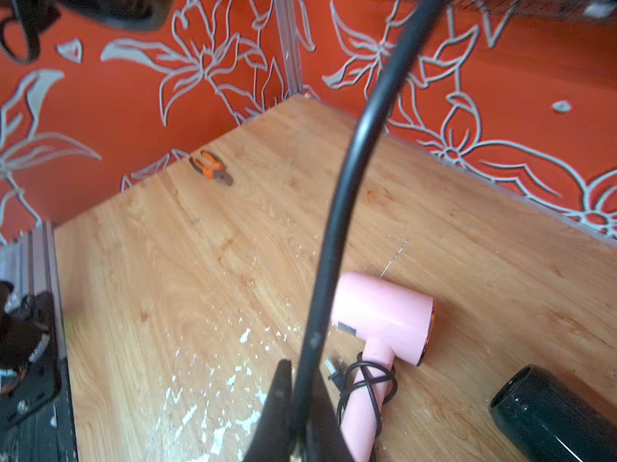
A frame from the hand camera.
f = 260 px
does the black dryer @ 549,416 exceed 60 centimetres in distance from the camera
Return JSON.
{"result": false}

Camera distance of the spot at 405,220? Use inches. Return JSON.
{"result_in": 18.1}

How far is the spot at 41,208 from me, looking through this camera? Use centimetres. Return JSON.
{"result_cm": 56.0}

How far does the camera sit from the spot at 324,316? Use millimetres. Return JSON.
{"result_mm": 68}

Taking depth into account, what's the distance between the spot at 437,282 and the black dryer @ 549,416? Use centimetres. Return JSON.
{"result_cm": 17.3}

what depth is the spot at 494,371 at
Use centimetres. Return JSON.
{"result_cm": 31.6}

